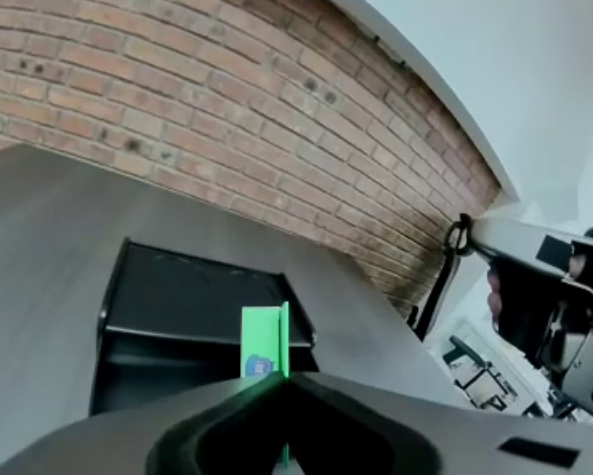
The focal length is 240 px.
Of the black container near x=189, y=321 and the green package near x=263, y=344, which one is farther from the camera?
It would be the black container.
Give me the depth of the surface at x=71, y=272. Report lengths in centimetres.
Looks like 25.1 cm.
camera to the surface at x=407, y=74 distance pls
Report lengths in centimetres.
The camera is 68.2 cm from the surface at x=407, y=74.
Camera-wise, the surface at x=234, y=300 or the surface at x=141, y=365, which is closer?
That's the surface at x=141, y=365.
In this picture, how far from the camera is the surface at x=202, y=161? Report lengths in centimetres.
Estimated at 63.6 cm.
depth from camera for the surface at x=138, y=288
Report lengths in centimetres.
Estimated at 22.0 cm.
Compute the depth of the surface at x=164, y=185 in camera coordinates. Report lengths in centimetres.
Looks like 62.9 cm.
